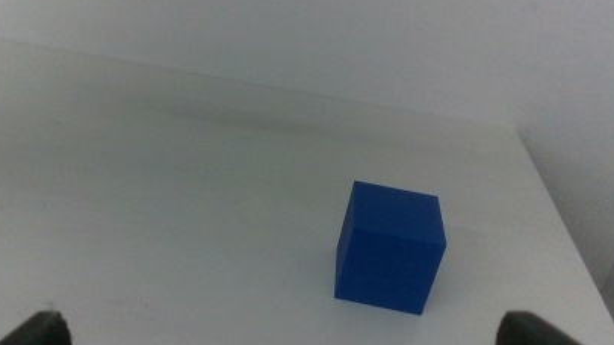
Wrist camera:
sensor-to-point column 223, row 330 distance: 34.8 centimetres.
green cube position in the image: No green cube in this image.
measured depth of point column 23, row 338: 9.9 centimetres.
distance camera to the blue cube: 36.4 centimetres.
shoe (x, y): Not in this picture.
